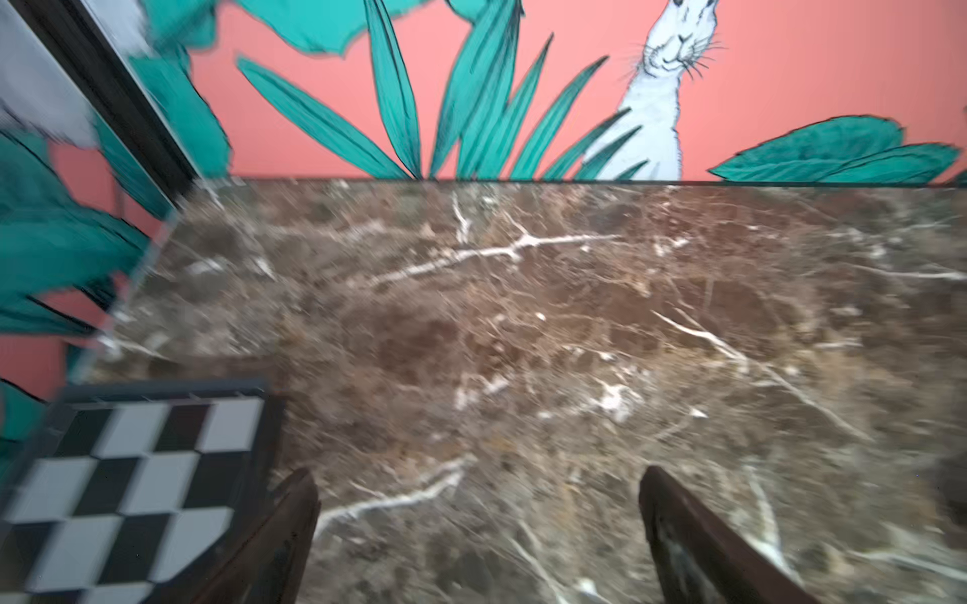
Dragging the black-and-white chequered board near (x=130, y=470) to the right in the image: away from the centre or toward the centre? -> toward the centre
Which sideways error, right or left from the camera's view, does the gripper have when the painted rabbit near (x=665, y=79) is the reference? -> left
